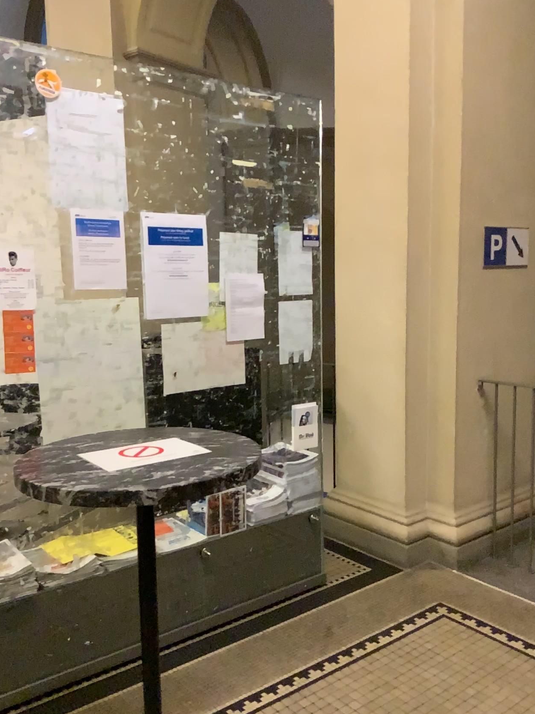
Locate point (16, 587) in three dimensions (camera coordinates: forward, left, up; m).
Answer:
(2.52, 0.93, -0.85)

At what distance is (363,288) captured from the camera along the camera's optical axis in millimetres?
3809

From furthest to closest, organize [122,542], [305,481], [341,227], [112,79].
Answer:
[341,227] > [305,481] > [122,542] > [112,79]

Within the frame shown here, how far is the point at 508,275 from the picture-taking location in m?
3.87

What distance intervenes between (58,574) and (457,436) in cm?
220

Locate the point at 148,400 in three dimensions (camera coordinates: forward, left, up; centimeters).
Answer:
(283, 49, -18)

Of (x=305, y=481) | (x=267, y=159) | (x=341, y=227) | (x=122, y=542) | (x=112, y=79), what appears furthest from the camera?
(x=341, y=227)

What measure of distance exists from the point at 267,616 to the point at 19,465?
1.82m

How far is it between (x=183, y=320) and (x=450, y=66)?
196 cm

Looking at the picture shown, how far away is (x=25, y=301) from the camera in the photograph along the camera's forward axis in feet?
7.93

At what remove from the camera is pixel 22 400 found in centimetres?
247

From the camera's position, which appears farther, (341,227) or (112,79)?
(341,227)

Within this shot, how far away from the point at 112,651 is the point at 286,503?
3.40 feet

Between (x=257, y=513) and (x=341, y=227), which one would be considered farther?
(x=341, y=227)

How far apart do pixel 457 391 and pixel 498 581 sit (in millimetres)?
998

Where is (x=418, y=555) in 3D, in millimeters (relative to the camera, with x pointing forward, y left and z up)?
(3707, -825, -1084)

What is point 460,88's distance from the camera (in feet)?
11.6

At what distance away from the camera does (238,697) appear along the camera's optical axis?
100 inches

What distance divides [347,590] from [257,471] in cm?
77

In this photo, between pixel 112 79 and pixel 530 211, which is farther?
pixel 530 211

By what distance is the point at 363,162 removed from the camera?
12.1 ft

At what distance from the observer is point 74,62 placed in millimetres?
2504

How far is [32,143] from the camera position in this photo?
2.41 metres
